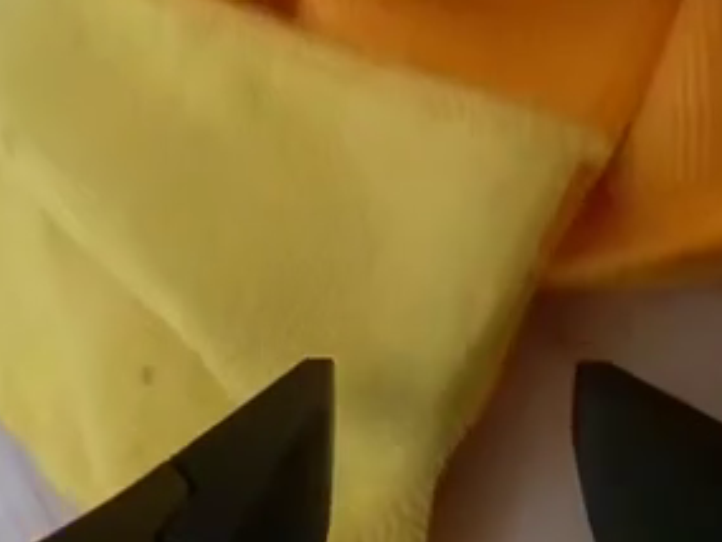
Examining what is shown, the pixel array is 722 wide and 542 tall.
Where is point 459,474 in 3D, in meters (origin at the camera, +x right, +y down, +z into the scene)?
(0.018, 0.036, 0.146)

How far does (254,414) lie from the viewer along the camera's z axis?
85mm

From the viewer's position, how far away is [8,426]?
26.7cm

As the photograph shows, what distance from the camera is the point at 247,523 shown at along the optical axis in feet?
0.206

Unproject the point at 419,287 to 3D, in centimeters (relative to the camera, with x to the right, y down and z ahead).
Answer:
(0.9, 0.3, 12.7)

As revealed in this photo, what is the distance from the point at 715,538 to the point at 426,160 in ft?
0.227

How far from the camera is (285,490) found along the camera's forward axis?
73 mm

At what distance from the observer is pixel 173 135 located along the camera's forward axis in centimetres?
16.0

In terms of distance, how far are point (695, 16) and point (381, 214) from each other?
0.054 metres

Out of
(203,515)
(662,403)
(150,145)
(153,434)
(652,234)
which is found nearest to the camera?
(203,515)

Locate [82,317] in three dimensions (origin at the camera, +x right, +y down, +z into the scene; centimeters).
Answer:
(-7.6, 1.3, 22.8)

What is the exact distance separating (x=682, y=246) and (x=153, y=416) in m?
0.142

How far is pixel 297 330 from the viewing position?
0.145 metres

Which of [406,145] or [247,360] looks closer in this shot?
[406,145]

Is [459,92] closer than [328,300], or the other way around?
[459,92]

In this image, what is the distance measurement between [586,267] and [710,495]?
1.98 inches

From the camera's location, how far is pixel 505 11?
4.58 inches

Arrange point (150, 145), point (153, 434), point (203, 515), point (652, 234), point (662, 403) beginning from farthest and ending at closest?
point (153, 434) > point (150, 145) > point (652, 234) > point (662, 403) > point (203, 515)

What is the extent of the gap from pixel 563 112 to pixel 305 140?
0.045 m

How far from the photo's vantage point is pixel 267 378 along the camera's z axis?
14.9cm

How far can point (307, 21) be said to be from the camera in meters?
0.140

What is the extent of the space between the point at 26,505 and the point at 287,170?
0.190 meters

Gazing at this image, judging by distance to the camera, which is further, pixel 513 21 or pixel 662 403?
pixel 513 21
